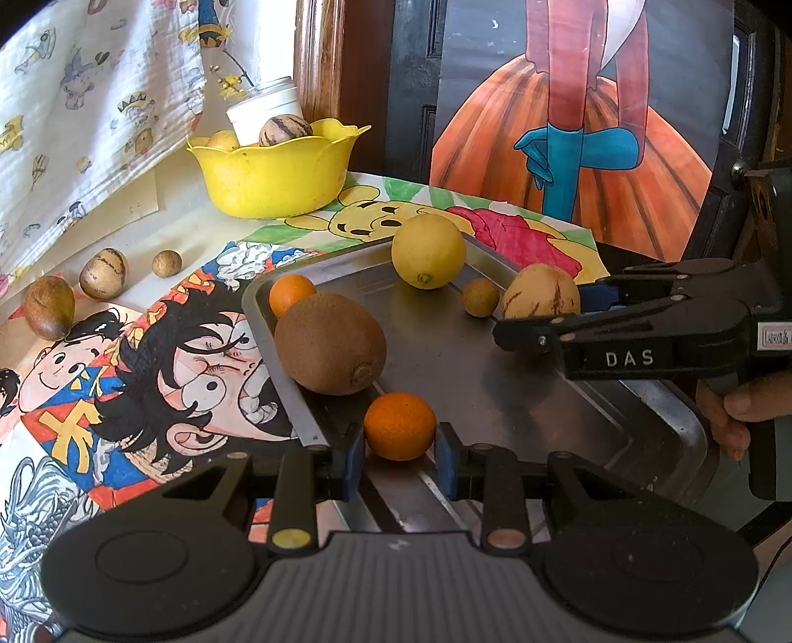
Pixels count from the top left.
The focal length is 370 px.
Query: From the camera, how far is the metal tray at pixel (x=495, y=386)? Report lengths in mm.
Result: 210 millimeters
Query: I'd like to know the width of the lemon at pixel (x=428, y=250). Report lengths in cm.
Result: 5.5 centimeters
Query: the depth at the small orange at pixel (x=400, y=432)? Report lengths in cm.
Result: 14.8 centimeters
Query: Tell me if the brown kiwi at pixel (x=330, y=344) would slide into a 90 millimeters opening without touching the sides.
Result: yes
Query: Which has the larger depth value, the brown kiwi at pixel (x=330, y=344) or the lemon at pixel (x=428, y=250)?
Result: the lemon
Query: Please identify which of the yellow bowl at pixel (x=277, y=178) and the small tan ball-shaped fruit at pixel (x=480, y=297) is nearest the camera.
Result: the small tan ball-shaped fruit
